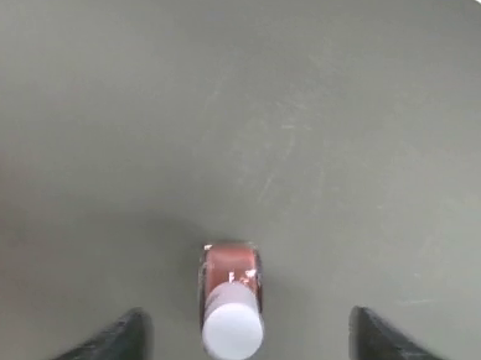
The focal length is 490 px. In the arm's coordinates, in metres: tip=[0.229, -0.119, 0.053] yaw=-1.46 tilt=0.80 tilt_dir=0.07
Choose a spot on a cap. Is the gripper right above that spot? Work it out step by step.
Cap: pixel (232, 319)
Going straight down, the gripper lands at: (251, 318)
Gap right in the picture ≈ -0.006 m
Gap up in the picture ≈ 0.003 m
Picture right, in the arm's axes = (cos(yaw), sin(yaw)) = (cos(-1.46), sin(-1.46)) = (0.111, -0.994)
Picture up, in the arm's axes = (-sin(yaw), cos(yaw)) = (0.994, 0.111)
Move = gap right × picture right + gap up × picture up = -0.006 × (0.111, -0.994) + 0.003 × (0.994, 0.111) = (0.002, 0.006) m
New position = tip + move = (0.229, -0.119) + (0.002, 0.006) = (0.231, -0.113) m
Distance to move = √(0.002² + 0.006²) = 0.006 m
Lined up (within 0.02 m)? 0.006 < 0.02, so yes
